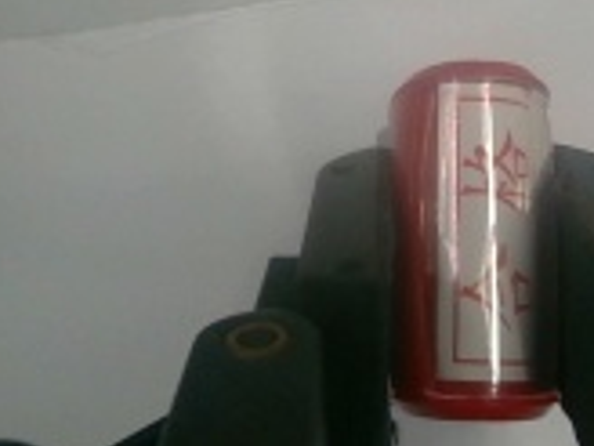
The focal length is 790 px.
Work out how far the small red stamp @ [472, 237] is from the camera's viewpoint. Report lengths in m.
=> 0.092 m
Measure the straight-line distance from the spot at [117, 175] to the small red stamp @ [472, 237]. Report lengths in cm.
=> 7.6 cm
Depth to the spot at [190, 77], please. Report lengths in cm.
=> 14.8 cm
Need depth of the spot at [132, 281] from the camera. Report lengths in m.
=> 0.143 m
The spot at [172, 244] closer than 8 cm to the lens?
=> No
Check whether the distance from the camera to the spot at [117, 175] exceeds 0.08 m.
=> Yes
